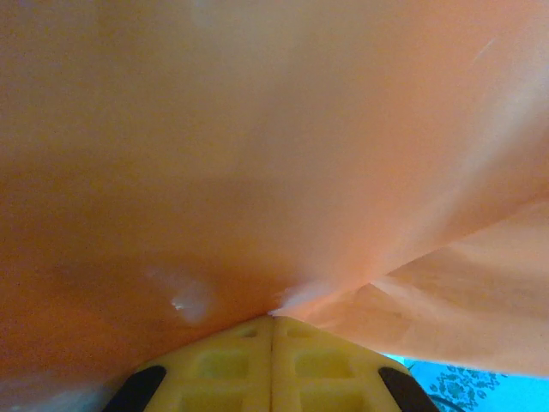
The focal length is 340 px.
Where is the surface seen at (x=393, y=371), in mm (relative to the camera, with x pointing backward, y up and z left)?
(-63, -30, -23)

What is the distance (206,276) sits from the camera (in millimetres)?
73

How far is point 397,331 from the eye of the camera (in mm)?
125

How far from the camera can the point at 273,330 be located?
8.0 centimetres

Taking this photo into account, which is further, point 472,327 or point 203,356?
point 472,327

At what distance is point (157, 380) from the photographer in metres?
0.059

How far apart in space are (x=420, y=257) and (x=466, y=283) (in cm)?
2.0

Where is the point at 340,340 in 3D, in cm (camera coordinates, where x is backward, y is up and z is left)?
(-7.5, -2.9, -1.6)

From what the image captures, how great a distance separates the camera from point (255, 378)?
61 millimetres

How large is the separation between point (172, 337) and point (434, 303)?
0.099m

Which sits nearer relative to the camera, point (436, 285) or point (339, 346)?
point (339, 346)

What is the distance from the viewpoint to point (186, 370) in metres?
0.063

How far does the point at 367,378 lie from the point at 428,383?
68.4cm

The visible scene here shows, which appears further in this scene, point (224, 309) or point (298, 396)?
point (224, 309)

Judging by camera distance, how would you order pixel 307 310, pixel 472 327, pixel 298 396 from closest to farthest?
pixel 298 396 < pixel 307 310 < pixel 472 327

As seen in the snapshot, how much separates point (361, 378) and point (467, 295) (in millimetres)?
86

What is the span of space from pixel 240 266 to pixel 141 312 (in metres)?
0.023

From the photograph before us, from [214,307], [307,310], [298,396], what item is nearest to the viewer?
[298,396]

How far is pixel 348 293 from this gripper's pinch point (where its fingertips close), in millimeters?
38

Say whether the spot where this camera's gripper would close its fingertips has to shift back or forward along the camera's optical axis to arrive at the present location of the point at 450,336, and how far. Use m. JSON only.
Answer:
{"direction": "forward", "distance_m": 0.032}

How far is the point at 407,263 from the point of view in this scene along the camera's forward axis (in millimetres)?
126

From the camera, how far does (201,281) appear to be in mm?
73

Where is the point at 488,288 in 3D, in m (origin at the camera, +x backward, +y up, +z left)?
(-0.123, -0.029, -0.081)

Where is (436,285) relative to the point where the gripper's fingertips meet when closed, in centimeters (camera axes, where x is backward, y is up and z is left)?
(-3.3, 0.5, -6.2)

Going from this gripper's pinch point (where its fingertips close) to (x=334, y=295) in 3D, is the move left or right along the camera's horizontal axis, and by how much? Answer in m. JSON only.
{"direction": "right", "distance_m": 0.021}

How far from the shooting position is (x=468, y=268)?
0.124 m

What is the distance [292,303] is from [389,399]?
0.043 meters
